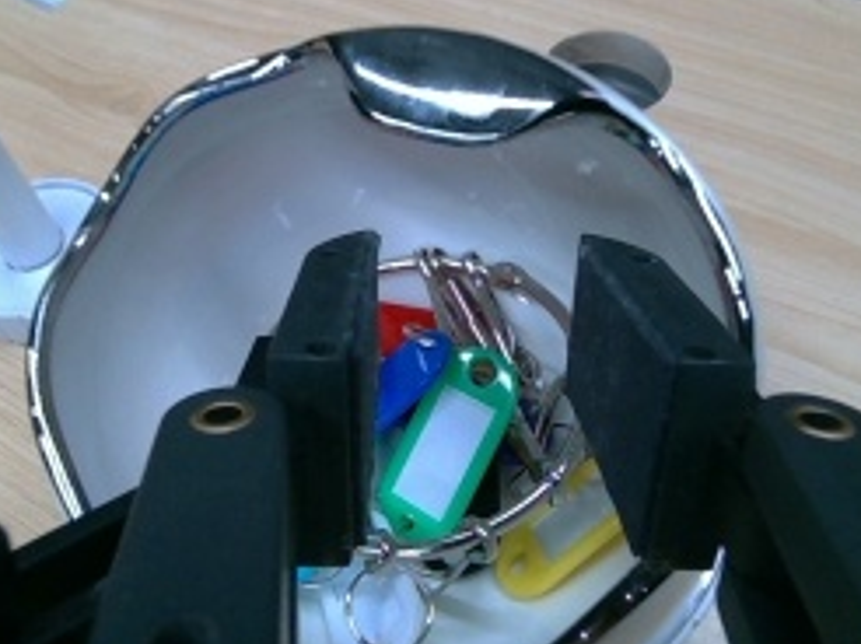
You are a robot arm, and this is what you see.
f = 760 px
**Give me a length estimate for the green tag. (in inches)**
Approximately 1.8 inches.

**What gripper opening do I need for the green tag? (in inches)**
About 0.8 inches across.

